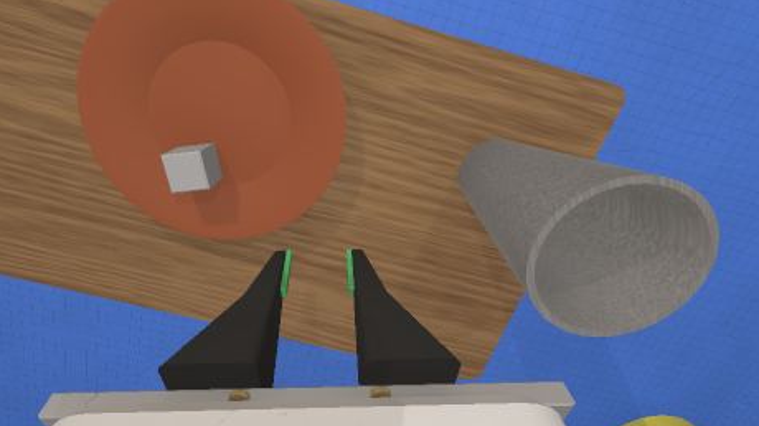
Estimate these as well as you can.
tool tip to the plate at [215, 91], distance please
0.128 m.
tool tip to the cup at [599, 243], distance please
0.136 m.
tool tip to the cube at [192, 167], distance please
0.103 m.
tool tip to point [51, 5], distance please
0.217 m.
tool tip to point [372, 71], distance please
0.121 m.
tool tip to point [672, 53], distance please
0.242 m.
